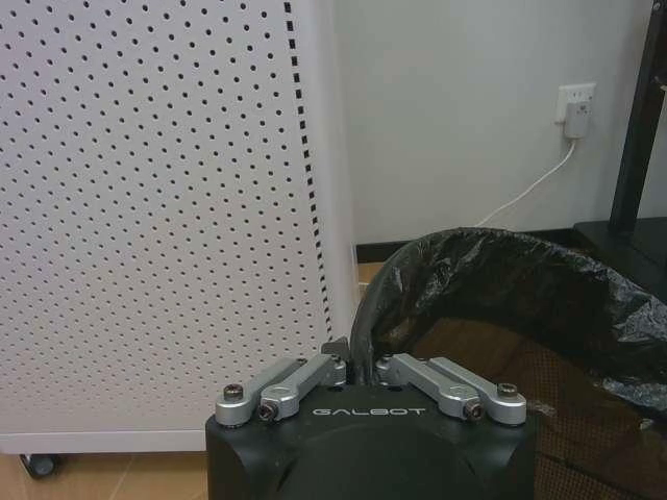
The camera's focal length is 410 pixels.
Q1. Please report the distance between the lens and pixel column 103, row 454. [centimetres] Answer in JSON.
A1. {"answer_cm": 65.9}

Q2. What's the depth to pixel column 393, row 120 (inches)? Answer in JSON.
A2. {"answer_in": 39.8}

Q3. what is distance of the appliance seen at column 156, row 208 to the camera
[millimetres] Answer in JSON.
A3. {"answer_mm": 420}

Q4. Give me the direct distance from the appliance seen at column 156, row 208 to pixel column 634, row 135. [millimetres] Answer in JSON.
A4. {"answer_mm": 995}

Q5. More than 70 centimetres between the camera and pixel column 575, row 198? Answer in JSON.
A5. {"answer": true}

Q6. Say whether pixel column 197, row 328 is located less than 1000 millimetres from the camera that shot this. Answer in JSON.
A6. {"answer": true}

